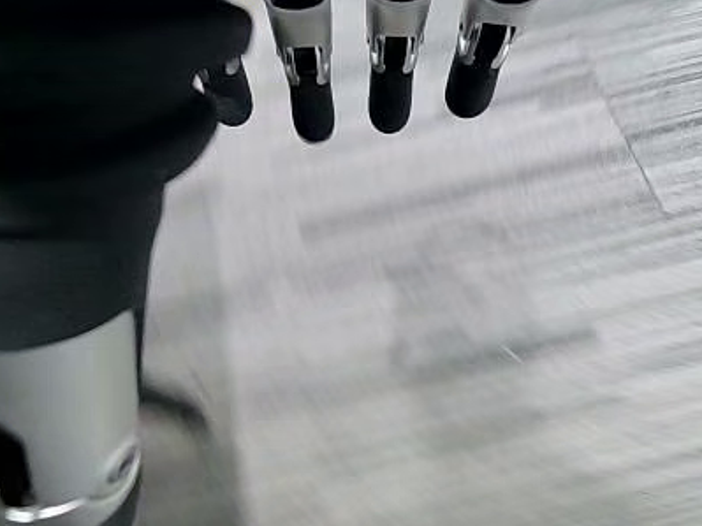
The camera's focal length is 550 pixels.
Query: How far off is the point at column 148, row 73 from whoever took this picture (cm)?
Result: 6.1 cm
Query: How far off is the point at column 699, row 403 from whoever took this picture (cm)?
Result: 56.5 cm
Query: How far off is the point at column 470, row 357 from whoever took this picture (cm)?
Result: 61.5 cm
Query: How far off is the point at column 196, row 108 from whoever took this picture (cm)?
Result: 7.0 cm
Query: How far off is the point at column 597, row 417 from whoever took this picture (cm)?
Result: 57.4 cm
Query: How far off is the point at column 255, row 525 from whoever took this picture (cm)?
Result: 58.7 cm
